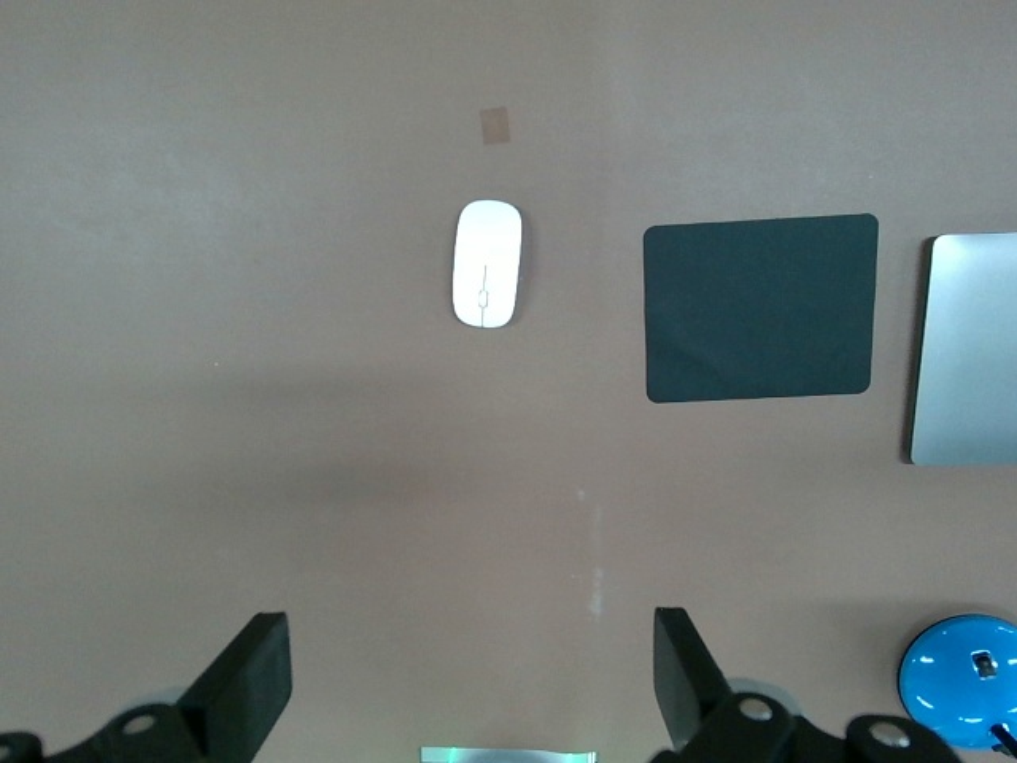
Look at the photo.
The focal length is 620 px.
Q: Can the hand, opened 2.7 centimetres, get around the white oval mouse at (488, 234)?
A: no
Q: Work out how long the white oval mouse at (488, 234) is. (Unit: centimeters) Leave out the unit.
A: 11.2
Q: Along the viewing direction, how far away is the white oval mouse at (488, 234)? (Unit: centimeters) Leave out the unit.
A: 55.1
